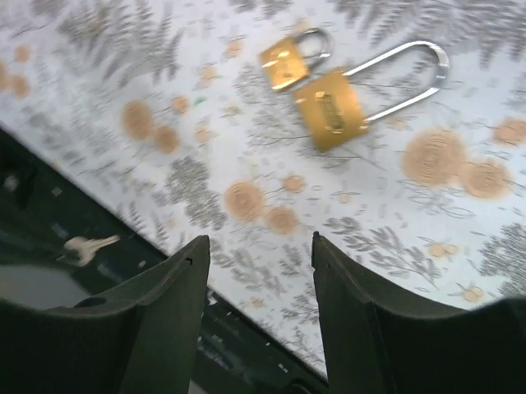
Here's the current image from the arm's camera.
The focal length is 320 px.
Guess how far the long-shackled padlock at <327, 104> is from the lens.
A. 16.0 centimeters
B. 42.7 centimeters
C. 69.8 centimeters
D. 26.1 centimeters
D
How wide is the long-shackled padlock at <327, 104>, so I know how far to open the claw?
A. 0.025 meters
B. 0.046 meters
B
